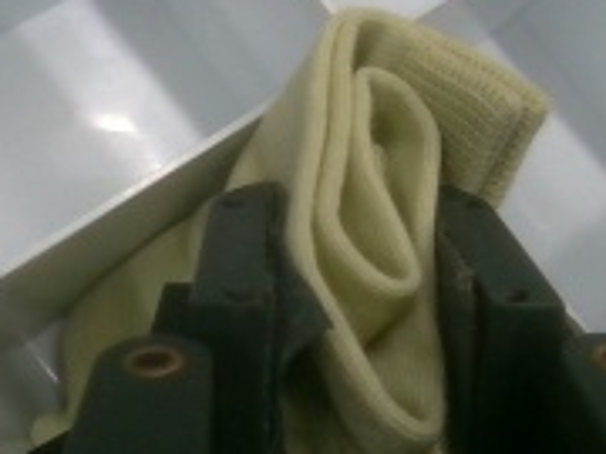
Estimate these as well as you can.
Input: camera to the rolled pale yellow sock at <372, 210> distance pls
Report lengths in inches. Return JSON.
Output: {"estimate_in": 4}
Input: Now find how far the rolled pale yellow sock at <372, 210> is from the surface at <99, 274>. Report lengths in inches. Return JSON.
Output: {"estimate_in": 2}
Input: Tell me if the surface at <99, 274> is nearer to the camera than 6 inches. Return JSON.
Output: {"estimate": true}
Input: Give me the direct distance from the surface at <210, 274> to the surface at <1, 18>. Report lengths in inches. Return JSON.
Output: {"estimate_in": 4}
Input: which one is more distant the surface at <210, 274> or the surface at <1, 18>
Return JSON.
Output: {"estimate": "surface at <1, 18>"}
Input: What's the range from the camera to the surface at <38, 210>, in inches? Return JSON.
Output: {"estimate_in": 6}
